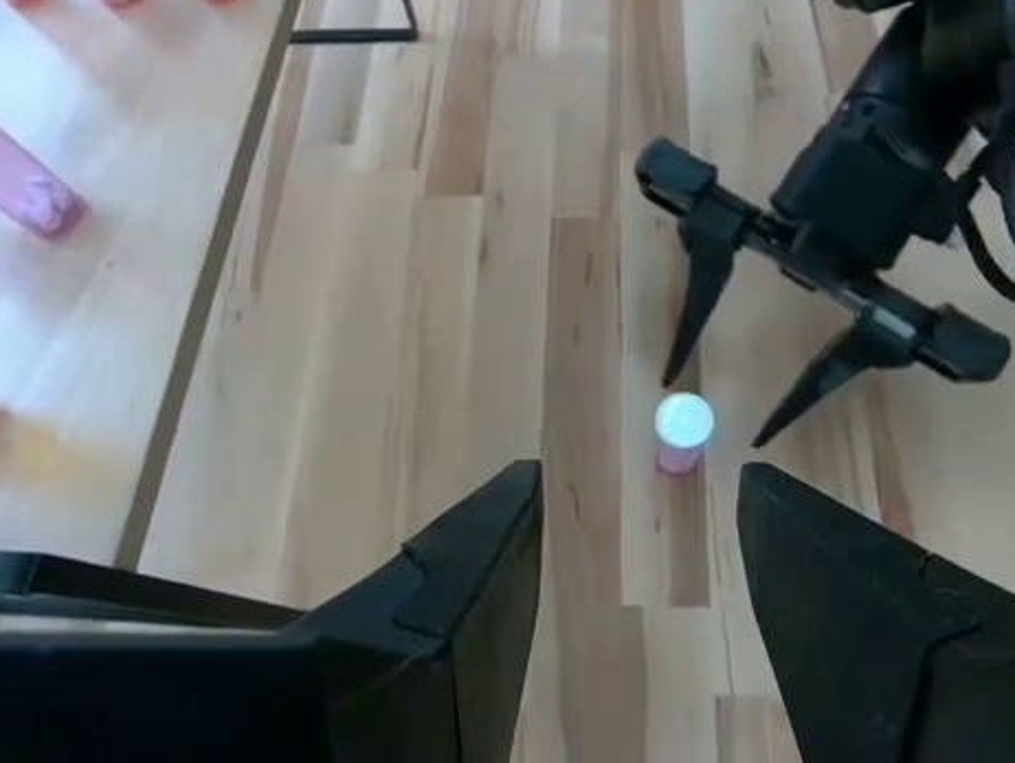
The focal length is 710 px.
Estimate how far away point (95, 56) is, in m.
0.454
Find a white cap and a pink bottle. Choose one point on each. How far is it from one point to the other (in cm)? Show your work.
White cap: pixel (684, 421), depth ≈ 32.5 cm
Pink bottle: pixel (45, 214), depth ≈ 39.7 cm
Gap across the image ≈ 36.7 cm
Depth gap = 39.7 - 32.5 = 7.2 cm
Distance = √(gap across the image² + depth gap²) = √(36.7² + 7.2²) = 37.4 cm
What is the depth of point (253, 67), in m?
0.446
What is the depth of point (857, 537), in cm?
7.9
